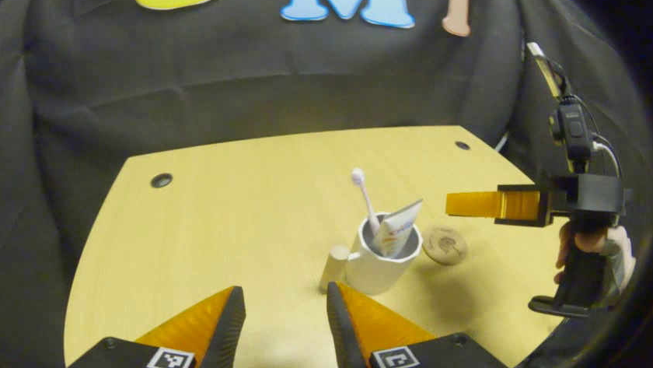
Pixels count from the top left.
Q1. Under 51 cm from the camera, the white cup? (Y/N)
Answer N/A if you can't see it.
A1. Y

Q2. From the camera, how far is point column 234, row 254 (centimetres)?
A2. 38.5

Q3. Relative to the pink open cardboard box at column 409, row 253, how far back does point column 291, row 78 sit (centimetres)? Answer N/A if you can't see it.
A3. N/A

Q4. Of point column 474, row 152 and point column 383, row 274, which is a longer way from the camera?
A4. point column 474, row 152

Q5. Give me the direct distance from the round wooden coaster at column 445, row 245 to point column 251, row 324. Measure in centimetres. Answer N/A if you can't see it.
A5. 37.5

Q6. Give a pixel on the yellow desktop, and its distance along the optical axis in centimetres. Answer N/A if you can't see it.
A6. column 239, row 220, 45.3 cm

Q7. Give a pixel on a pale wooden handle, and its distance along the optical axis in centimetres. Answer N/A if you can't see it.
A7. column 335, row 267, 29.1 cm

